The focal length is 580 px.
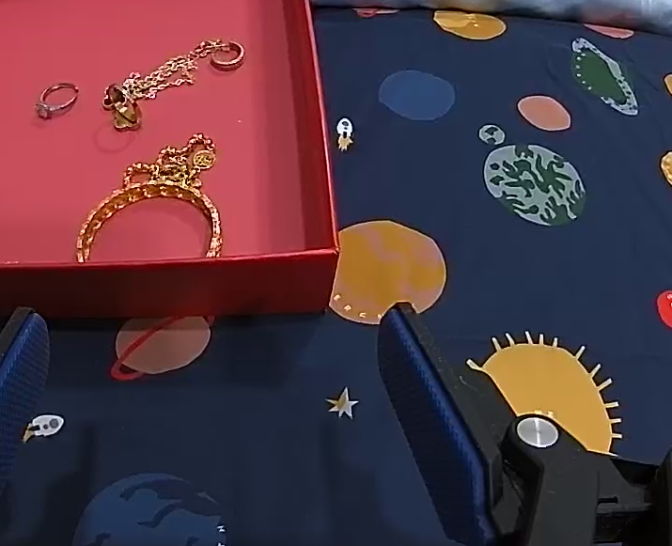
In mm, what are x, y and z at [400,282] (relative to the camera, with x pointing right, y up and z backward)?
(25, -4, -228)

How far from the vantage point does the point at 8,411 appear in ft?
0.281

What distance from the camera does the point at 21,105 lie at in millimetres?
254

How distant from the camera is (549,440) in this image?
0.260ft

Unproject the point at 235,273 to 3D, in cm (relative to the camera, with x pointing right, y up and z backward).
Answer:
(-3.1, 0.0, -18.2)

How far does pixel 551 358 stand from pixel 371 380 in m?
0.070

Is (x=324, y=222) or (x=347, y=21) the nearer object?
(x=324, y=222)

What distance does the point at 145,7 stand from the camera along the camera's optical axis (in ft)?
0.950

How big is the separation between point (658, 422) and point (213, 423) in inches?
6.51

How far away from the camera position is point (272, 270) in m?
0.183

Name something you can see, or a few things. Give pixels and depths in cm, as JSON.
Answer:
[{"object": "planet-print sheet", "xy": [539, 386], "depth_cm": 20.4}]

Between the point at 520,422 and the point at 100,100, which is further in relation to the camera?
the point at 100,100

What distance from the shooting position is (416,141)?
27.5 cm

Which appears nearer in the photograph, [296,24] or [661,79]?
[296,24]

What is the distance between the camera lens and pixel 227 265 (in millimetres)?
177

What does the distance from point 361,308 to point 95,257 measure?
0.352ft

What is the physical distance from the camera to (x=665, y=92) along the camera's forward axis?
1.039ft

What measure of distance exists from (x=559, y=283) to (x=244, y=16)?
0.688 ft
